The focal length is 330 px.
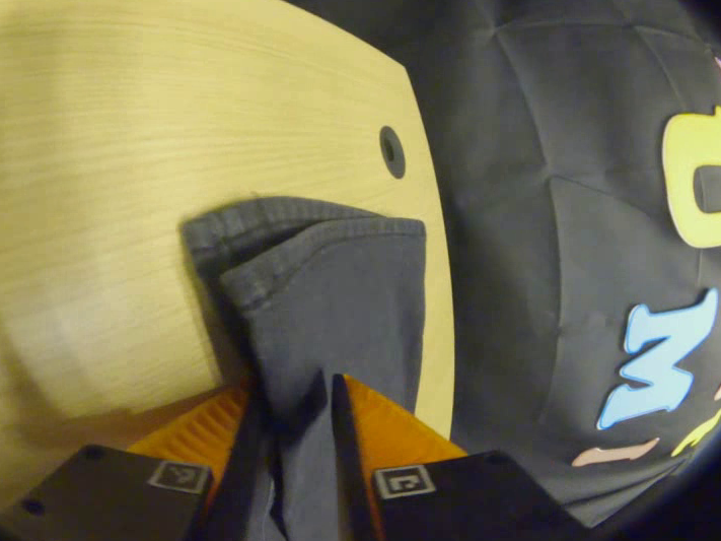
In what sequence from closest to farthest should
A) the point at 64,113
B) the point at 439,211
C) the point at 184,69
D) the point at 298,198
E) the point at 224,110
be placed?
1. the point at 64,113
2. the point at 184,69
3. the point at 224,110
4. the point at 298,198
5. the point at 439,211

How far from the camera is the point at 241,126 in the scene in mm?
150

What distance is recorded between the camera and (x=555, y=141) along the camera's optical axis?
0.529 m

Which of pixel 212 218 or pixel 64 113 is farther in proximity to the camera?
pixel 212 218

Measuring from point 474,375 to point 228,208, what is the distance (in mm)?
765

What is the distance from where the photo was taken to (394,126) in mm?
364

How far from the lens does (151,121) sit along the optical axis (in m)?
0.102

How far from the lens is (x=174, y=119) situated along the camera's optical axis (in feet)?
0.371

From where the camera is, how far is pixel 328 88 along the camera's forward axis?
23.4cm

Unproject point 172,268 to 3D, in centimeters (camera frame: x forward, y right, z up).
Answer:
(11.6, -7.6, 0.0)

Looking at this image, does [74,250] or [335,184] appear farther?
[335,184]

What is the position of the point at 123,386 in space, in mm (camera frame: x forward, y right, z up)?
(91, -87, -54)

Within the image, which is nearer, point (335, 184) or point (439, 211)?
point (335, 184)

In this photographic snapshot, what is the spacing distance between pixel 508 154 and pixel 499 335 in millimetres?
441

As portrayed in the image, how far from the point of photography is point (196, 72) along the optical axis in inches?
4.70

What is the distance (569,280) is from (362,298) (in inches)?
22.73

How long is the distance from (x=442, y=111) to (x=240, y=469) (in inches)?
29.53

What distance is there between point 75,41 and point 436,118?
70.0 centimetres

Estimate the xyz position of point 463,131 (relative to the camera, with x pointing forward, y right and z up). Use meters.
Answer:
(0.612, 0.236, 0.328)

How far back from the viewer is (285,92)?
0.601ft

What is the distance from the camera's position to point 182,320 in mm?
118

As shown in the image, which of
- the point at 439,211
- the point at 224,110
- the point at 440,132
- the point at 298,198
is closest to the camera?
the point at 224,110

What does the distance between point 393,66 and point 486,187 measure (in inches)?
13.36
